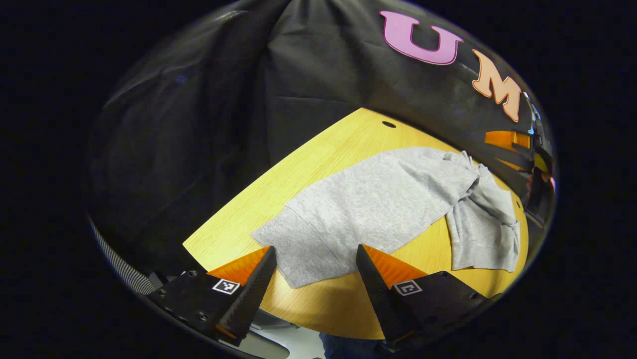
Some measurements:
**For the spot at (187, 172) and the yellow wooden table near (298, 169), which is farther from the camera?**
the spot at (187, 172)

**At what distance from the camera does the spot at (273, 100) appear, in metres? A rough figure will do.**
roughly 0.57 metres

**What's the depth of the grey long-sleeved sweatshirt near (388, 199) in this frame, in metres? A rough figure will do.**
roughly 0.22 metres

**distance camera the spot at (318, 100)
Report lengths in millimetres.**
roughly 573 millimetres

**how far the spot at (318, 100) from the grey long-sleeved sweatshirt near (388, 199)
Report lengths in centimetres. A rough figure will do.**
roughly 55 centimetres

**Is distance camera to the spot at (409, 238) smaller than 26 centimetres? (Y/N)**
Y

